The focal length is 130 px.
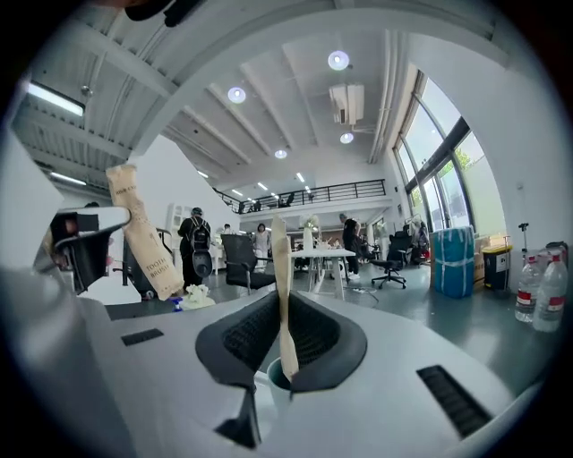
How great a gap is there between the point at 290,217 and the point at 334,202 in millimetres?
2197

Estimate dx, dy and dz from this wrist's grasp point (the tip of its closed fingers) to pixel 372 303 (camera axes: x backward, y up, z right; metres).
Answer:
(-1.363, -0.967, 1.141)

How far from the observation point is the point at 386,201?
4911 mm

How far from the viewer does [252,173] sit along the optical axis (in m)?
7.239

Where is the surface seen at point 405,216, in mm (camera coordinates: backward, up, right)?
(-3783, 337, 4063)

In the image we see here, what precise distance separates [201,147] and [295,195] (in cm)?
537.1

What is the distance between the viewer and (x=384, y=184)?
17.055ft

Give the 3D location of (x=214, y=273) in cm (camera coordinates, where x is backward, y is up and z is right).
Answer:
(-365.6, -140.0, -217.8)

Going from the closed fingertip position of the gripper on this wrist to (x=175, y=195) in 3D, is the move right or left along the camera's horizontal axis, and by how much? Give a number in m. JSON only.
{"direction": "left", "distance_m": 2.821}

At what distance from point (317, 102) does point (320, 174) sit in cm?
308.5

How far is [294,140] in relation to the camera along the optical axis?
5926mm

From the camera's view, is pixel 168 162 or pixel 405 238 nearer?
pixel 405 238

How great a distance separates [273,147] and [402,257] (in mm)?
7062

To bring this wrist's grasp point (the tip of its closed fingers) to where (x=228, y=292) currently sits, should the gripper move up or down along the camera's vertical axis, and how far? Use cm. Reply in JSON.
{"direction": "down", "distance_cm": 111.0}

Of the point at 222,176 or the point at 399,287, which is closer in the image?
the point at 399,287

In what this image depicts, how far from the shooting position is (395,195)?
4321mm

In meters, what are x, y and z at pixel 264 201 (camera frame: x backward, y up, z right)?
(-7.598, 1.432, -1.289)

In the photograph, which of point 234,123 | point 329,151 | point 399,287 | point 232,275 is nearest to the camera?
point 232,275

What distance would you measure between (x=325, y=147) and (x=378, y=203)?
12.093 ft

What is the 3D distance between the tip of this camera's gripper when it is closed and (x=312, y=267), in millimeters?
1960

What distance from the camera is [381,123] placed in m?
3.360

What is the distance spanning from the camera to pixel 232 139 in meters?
5.633

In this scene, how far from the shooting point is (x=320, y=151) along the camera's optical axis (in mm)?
6070

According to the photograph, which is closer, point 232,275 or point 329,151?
point 232,275

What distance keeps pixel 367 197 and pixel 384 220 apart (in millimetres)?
1639

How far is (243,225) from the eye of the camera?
25.415 feet

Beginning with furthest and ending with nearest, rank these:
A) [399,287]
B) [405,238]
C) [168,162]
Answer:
[168,162] > [405,238] > [399,287]
